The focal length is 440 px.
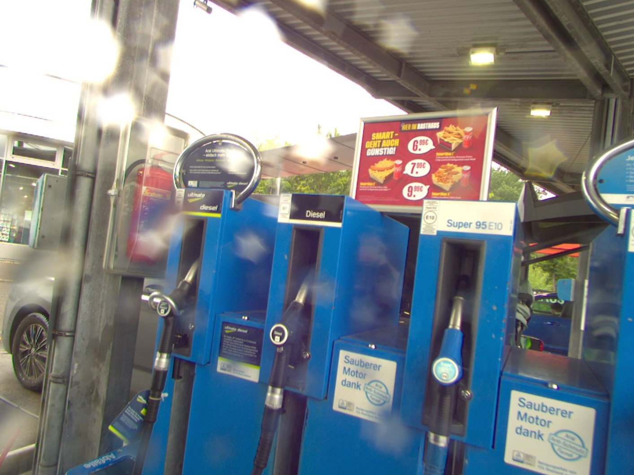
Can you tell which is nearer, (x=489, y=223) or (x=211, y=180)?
(x=489, y=223)

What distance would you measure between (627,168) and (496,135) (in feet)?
25.7

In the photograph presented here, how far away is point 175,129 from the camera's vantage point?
6.12 feet

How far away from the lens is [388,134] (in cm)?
135

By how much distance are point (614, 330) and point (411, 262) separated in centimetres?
66

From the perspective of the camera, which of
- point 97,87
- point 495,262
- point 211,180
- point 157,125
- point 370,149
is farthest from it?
point 97,87

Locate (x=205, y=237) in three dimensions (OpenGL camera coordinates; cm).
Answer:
(-35, 0, -134)

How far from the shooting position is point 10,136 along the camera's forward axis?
12.5 meters

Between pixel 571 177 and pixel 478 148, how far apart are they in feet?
50.7

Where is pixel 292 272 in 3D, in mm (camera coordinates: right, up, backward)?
(-103, -138, -1788)

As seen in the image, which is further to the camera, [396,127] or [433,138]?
[396,127]

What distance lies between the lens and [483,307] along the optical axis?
7.45ft

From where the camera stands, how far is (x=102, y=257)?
191 centimetres

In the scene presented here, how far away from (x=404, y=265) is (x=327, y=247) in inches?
19.9

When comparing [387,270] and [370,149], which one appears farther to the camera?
[387,270]

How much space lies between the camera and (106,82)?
1997mm

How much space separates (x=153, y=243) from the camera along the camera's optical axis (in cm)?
180

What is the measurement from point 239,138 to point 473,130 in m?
0.70

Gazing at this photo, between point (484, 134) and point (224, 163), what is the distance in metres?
0.74

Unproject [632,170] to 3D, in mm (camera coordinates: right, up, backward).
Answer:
(5092, 1045, -7650)

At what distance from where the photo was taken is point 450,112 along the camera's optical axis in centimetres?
137

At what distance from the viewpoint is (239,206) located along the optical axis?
133cm

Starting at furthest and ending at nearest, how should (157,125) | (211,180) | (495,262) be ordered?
(157,125)
(211,180)
(495,262)
